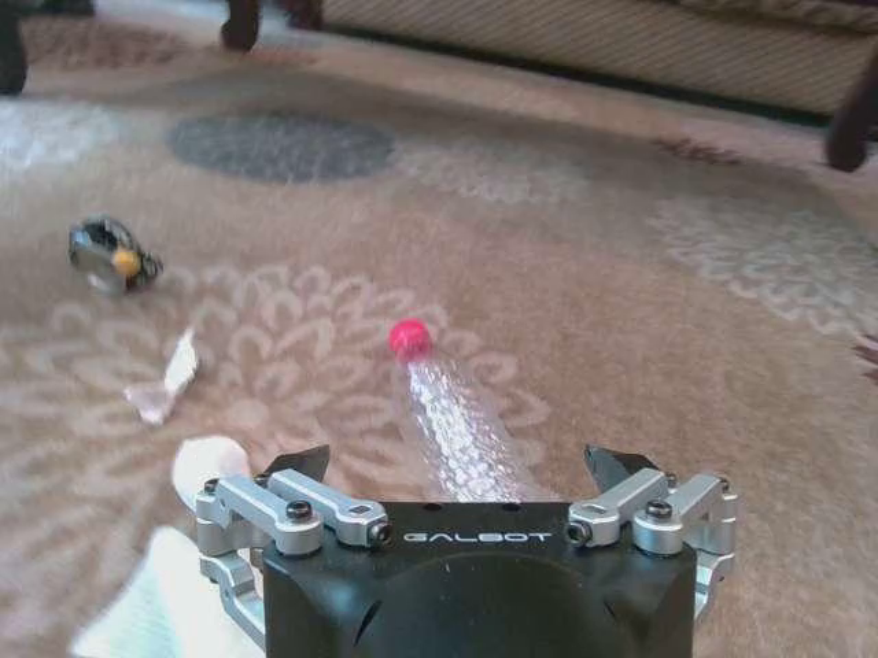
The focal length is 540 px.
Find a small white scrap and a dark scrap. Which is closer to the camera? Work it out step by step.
Small white scrap: pixel (181, 365), depth ~ 39.9 cm
Dark scrap: pixel (111, 255), depth ~ 44.8 cm
Comparison: 39.9 < 44.8
Answer: small white scrap
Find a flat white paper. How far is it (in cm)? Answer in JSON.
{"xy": [180, 562], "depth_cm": 26.0}
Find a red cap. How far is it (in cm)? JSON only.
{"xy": [409, 339], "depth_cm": 41.4}
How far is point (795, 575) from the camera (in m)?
0.329
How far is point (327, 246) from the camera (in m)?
0.603
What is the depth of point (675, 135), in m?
1.269
